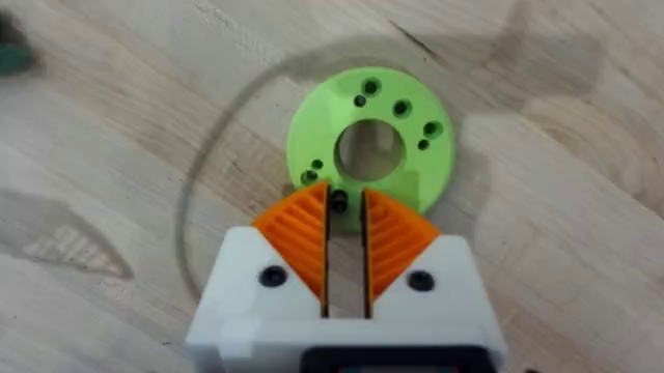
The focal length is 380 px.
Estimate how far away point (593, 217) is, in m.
0.22
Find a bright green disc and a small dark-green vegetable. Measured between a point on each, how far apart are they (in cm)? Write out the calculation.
Bright green disc: at (436, 165), depth ≈ 19.6 cm
Small dark-green vegetable: at (8, 57), depth ≈ 20.1 cm
Offset in the image plane ≈ 23.3 cm
Depth offset = 20.1 - 19.6 = 0.5 cm
Straight-line distance = √(offset in the image plane² + depth offset²) = √(23.3² + 0.5²) = 23.3 cm
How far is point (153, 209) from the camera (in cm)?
23.3
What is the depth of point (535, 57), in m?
0.20
